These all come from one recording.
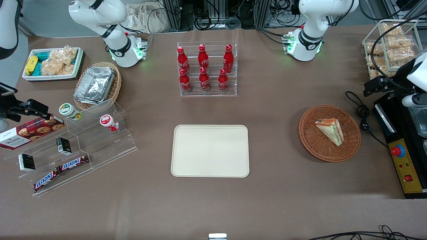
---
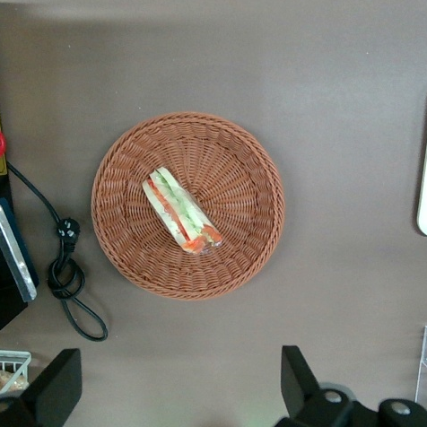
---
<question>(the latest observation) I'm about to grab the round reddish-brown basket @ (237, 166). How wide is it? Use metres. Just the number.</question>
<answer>0.30</answer>
